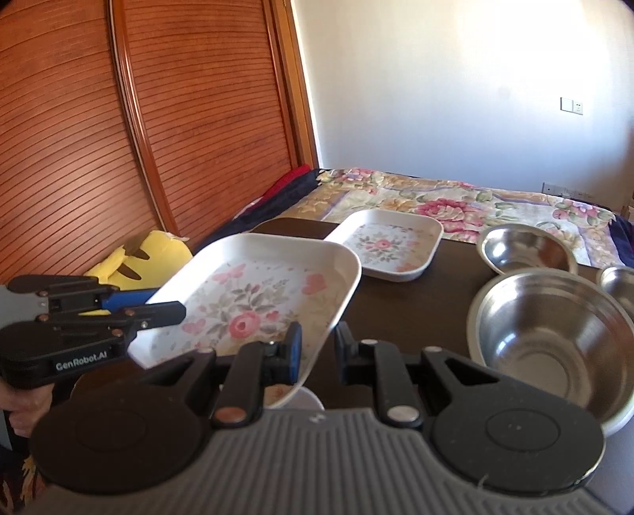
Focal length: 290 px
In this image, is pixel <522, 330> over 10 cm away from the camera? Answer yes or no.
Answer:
yes
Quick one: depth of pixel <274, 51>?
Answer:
about 94.0 cm
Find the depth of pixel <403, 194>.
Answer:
about 113.4 cm
